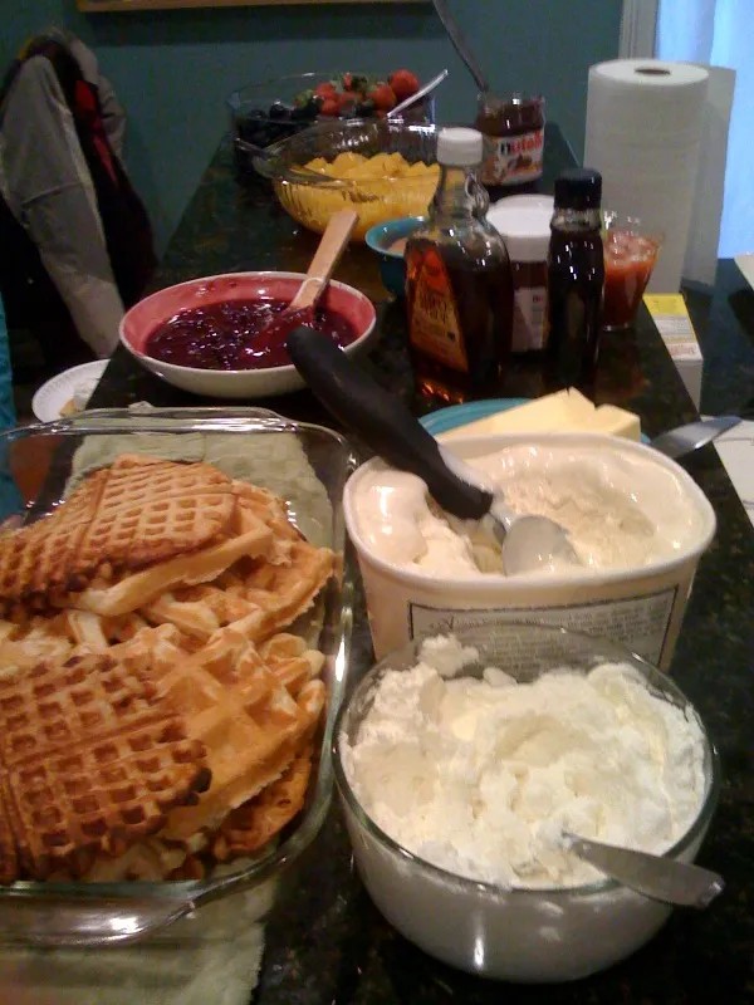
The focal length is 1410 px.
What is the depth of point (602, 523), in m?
0.752
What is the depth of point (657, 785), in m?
0.613
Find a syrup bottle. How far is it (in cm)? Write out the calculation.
Location: (459, 284)
Edges: (459, 128), (459, 400)
Span in the image = 400 − 128 = 272 px
True span ≈ 18.5 cm
Distance = focal length × true span ÷ span in the image = 1410 × 18.5 ÷ 272 = 95.9 cm
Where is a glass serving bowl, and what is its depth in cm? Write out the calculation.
Location: (491, 907)
Edges: (503, 621), (514, 979)
Span in the image = √((514 − 503)² + (979 − 621)²) = 358 px
True span ≈ 15.2 cm
Distance = focal length × true span ÷ span in the image = 1410 × 15.2 ÷ 358 = 59.9 cm
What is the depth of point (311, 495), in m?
0.866
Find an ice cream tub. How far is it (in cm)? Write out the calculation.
Location: (564, 486)
Edges: (356, 549), (713, 534)
Span in the image = √((713 − 356)² + (549 − 534)²) = 357 px
True span ≈ 18.1 cm
Distance = focal length × true span ÷ span in the image = 1410 × 18.1 ÷ 357 = 71.5 cm
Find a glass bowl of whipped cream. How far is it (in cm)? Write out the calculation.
Location: (514, 795)
Edges: (337, 780), (710, 810)
Span in the image = √((710 − 337)² + (810 − 780)²) = 374 px
True span ≈ 16.4 cm
Distance = focal length × true span ÷ span in the image = 1410 × 16.4 ÷ 374 = 61.8 cm
